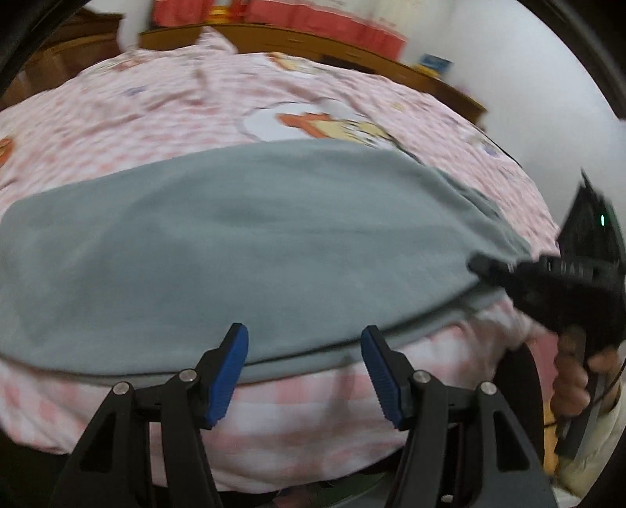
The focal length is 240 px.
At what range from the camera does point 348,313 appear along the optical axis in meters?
0.145

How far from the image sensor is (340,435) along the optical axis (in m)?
0.119

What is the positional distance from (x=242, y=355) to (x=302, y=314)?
0.047 meters

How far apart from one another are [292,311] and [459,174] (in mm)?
450

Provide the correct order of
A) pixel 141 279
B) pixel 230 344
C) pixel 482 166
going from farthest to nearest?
pixel 482 166 → pixel 141 279 → pixel 230 344

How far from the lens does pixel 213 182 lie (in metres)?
0.161

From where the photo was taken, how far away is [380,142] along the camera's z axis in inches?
13.46

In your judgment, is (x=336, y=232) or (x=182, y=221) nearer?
(x=182, y=221)

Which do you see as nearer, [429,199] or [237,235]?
[237,235]

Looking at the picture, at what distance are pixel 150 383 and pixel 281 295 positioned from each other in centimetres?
9.3

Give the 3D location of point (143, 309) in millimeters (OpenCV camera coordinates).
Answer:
(-93, 25, 116)

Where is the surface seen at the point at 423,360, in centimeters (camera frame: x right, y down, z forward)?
(8.5, 6.6, 14.7)

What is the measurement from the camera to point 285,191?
175mm

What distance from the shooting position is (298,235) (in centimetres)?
16.1

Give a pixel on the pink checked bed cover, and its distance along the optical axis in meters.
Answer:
[196,102], 0.316 meters

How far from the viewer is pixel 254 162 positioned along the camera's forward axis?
181 mm

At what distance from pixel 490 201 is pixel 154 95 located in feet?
1.986

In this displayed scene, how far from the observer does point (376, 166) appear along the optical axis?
0.730 feet
